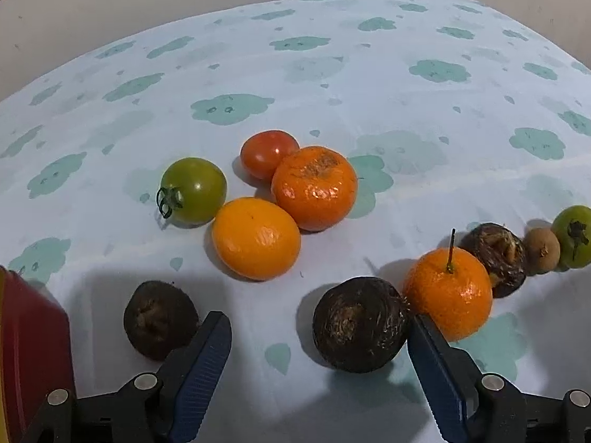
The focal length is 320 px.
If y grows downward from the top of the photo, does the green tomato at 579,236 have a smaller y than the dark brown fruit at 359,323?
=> Yes.
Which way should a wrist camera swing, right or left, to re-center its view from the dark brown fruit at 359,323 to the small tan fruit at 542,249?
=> Right.
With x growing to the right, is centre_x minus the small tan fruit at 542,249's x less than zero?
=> Yes.
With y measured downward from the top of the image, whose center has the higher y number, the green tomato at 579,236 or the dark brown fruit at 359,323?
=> The dark brown fruit.
